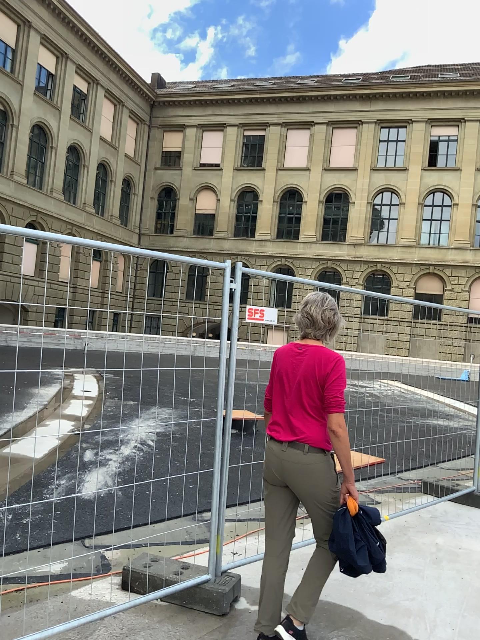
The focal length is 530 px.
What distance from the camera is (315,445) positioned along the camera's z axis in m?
2.53

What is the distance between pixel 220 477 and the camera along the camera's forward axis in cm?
307

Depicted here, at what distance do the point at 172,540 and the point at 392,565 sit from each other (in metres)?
1.58

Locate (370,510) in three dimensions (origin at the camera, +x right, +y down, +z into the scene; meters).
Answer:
(0.62, 0.93, 2.58)

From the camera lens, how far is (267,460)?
264cm

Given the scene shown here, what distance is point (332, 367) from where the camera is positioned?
2539mm

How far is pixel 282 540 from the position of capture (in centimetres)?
269

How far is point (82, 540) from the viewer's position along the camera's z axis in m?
3.75

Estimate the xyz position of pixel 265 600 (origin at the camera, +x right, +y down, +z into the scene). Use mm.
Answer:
(116, 1362, 2572)

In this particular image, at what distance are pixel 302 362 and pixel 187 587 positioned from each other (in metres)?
1.50

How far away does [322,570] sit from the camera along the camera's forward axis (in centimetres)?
265

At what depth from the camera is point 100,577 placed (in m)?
3.24

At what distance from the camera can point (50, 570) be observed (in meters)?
3.28

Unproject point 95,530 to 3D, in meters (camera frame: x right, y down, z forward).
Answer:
(-1.04, 1.51, 3.80)
